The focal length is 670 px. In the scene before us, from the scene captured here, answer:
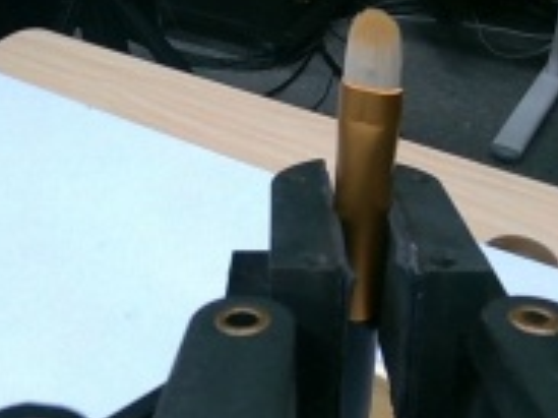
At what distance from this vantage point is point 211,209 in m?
0.437

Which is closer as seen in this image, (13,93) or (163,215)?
(163,215)

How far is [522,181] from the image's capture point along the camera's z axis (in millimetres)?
469

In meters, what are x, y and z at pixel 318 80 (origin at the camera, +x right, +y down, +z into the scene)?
(0.107, -0.343, 1.761)

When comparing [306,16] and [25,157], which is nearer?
[25,157]

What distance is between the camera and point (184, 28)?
1.831 meters

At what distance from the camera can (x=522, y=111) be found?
151.9 cm

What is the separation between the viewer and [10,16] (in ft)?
5.173

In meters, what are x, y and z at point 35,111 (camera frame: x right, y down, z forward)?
(-0.197, -0.079, 0.536)

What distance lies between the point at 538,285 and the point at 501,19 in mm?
1760

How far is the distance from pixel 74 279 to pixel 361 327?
13.09 inches

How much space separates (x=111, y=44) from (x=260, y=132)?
1236 mm

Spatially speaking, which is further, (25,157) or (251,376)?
(25,157)

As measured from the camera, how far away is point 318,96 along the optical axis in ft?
5.613

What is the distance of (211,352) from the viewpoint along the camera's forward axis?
0.067 metres

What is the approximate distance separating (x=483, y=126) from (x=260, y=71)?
620 mm

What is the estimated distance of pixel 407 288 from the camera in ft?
0.257
